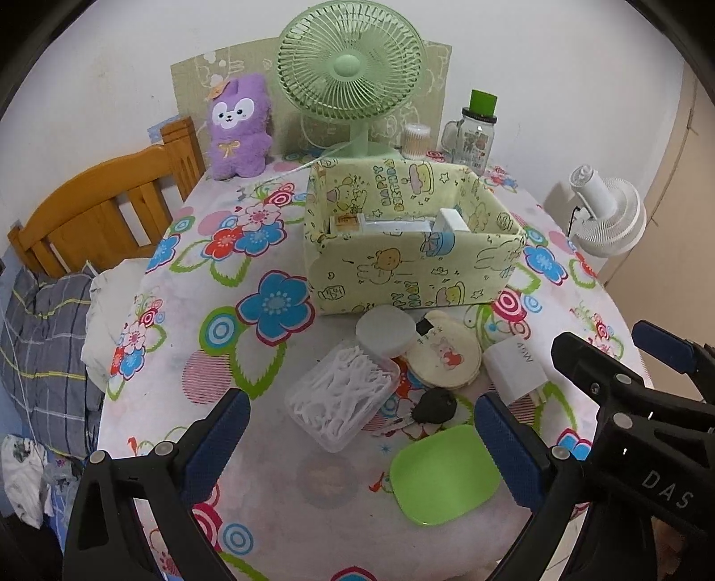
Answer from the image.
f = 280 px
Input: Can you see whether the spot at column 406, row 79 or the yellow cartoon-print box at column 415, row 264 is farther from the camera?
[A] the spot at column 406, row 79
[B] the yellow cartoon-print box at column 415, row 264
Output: [A]
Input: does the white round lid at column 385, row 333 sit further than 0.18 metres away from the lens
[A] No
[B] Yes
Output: [B]
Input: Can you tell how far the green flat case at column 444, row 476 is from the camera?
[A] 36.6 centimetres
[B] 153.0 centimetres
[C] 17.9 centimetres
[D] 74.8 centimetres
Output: [C]
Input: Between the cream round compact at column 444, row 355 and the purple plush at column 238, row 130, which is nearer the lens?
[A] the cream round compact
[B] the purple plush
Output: [A]
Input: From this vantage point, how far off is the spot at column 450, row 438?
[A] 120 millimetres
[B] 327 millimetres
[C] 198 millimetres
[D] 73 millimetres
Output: [C]
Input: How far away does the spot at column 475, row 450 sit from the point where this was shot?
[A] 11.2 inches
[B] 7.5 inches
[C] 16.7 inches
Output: [B]
